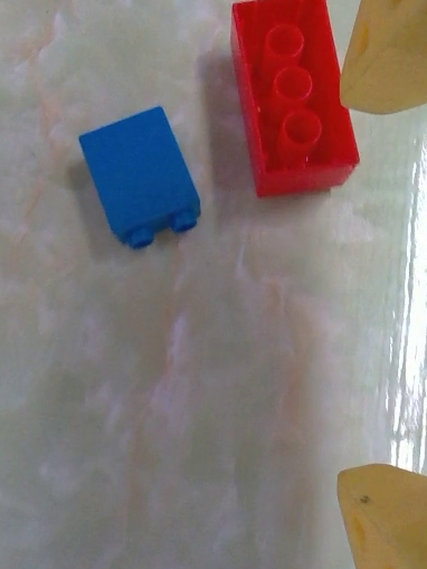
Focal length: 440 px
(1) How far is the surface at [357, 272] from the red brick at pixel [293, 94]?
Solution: 2.6 inches
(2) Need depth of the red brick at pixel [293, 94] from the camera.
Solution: 5.9 inches
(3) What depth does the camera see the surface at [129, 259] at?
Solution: 6.3 inches
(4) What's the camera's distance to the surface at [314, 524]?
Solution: 5.7 inches
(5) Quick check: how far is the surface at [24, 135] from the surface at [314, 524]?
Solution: 7.0 inches
